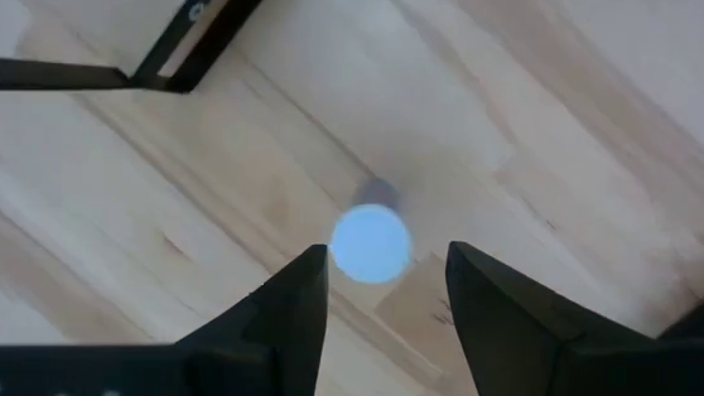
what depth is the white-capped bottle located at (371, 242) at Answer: approximately 13.5 cm
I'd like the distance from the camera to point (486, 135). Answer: approximately 18.5 cm
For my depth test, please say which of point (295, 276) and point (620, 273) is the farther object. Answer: point (620, 273)
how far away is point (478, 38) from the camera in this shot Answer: approximately 17.7 cm
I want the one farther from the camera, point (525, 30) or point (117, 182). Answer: point (117, 182)
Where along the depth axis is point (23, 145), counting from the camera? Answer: approximately 20.5 cm
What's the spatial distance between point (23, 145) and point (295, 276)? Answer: approximately 20.3 cm
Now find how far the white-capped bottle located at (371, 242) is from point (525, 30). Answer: approximately 11.7 cm
